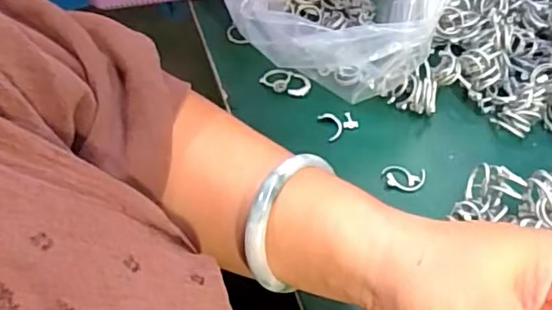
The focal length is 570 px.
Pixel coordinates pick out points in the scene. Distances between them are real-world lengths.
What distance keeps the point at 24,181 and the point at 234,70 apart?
27.8cm

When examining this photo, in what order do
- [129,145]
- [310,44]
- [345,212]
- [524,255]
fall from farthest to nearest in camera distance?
1. [310,44]
2. [129,145]
3. [345,212]
4. [524,255]

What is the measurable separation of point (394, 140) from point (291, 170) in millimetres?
155

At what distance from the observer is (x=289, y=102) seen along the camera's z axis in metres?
0.44

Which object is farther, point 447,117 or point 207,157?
point 447,117

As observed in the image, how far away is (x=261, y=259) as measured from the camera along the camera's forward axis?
0.27 meters

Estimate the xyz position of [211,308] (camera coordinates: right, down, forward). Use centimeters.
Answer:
(-2.4, 5.9, 22.8)

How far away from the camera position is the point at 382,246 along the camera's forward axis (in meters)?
0.23

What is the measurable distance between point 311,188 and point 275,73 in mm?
199

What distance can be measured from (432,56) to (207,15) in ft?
0.64

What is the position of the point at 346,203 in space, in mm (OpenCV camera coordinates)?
(32, 21, 250)

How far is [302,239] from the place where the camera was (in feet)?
0.84

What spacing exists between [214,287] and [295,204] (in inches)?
1.97

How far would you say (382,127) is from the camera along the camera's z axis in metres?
0.41

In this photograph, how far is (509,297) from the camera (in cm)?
20.7

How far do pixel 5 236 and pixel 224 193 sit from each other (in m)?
0.12

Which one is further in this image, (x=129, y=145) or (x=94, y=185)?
(x=129, y=145)

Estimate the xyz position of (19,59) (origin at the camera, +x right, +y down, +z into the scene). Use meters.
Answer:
(-0.098, -0.037, 0.232)

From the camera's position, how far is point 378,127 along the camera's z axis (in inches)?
16.31

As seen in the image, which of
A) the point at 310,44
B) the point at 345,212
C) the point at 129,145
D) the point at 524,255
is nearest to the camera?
the point at 524,255

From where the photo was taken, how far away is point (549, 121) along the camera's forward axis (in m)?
0.40

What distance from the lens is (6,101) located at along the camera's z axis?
0.21 metres

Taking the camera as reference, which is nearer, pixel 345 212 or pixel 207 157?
pixel 345 212
